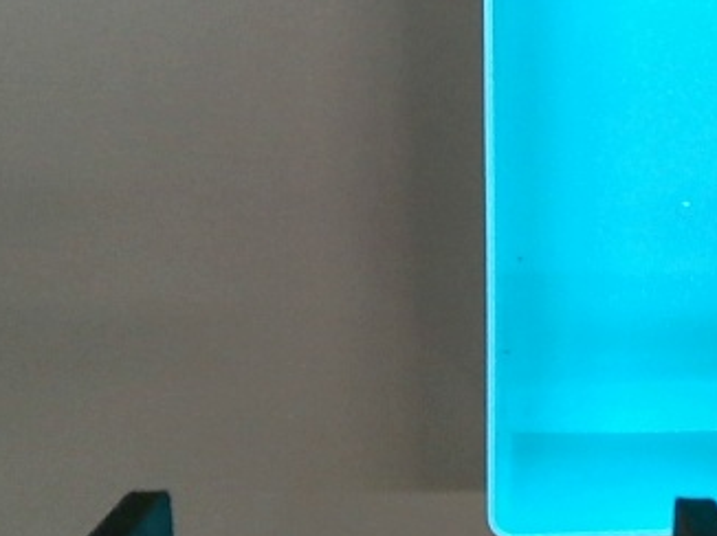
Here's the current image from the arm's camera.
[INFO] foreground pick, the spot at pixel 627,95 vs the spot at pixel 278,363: The spot at pixel 627,95.
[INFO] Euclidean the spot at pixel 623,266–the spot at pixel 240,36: 0.263 m.
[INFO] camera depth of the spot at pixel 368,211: 0.513 m.
